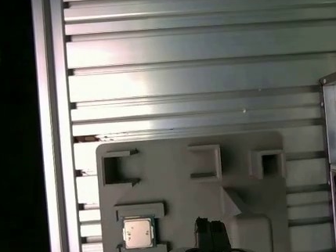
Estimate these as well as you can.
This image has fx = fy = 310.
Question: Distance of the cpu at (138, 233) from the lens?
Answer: 34.8 centimetres

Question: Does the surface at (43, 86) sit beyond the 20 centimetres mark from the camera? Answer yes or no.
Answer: Yes

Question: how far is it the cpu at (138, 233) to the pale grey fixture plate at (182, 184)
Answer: 7.4 centimetres

